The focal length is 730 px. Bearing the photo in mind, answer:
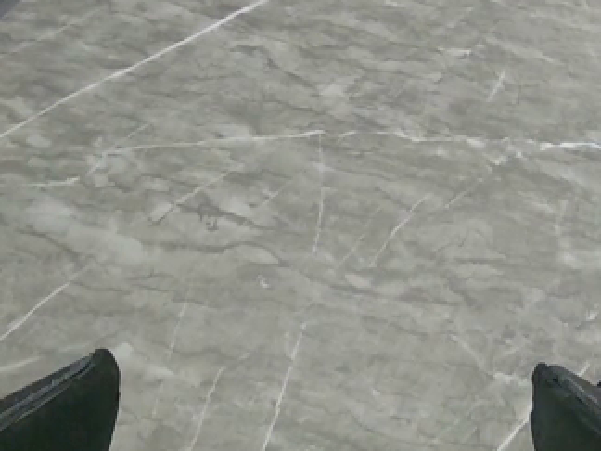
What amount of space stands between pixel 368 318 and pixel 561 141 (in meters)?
0.147

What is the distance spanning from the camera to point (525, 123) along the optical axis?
13.83 inches

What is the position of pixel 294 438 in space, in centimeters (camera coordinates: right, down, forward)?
(-0.2, 7.1, 23.6)

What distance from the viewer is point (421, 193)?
313 millimetres

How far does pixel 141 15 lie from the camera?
0.368 m

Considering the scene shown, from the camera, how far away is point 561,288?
28.9 centimetres

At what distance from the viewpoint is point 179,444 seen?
231 mm

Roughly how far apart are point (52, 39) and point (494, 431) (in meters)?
0.261

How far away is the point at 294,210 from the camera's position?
0.981 feet

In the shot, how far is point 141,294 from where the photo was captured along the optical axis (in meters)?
0.266

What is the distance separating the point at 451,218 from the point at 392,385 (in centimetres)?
8.6

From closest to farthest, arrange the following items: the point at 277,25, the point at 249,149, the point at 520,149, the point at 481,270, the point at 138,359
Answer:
the point at 138,359, the point at 481,270, the point at 249,149, the point at 520,149, the point at 277,25

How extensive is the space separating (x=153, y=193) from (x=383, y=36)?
15.7cm

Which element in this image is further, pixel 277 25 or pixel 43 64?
pixel 277 25

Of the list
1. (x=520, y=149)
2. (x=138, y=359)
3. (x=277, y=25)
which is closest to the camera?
(x=138, y=359)

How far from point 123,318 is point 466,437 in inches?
5.00

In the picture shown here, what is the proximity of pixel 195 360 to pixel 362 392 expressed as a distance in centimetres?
5.9

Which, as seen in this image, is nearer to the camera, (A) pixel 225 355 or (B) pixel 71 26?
(A) pixel 225 355

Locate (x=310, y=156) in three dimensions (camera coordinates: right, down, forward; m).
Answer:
(0.005, -0.029, 0.319)

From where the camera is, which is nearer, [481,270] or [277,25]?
[481,270]

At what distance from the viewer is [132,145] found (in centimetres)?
31.2

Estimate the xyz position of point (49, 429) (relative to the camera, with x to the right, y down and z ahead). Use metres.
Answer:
(-0.040, 0.033, 0.117)

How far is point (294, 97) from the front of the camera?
343 mm
